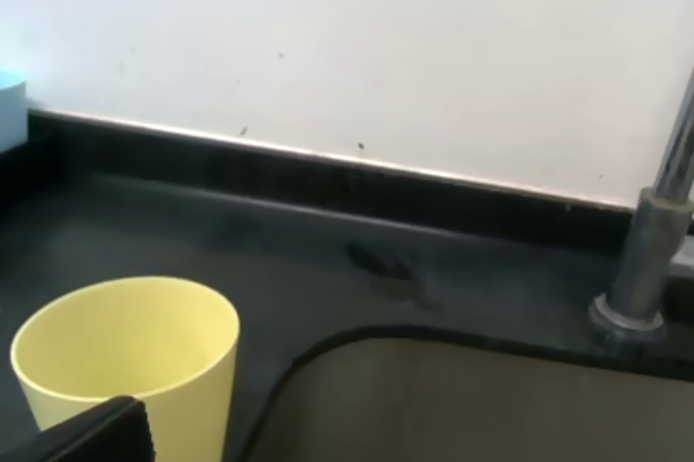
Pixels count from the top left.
- If a left-to-right scan line sweeps across the photo, does it pass the gripper after or before the cup? Format: JSON
- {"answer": "after"}
- If someone pokes the left side of the faucet from the camera's perspective, does it slide closer or farther with respect to the cup? Format: JSON
- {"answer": "farther"}
- If a point cloud filter discards everything nearer than a cutoff distance, which of the cup or the faucet could survive while the other is cut? Format: JSON
- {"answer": "the faucet"}
- A robot ignoring depth compares the image sizes of the faucet and the cup. Would it overestimate or underestimate the true size of the cup relative to the faucet? Format: JSON
- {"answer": "overestimate"}
- Measuring x from the photo's centre, increasing to the left, is the faucet's horizontal error positive or negative? Format: JSON
- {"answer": "negative"}
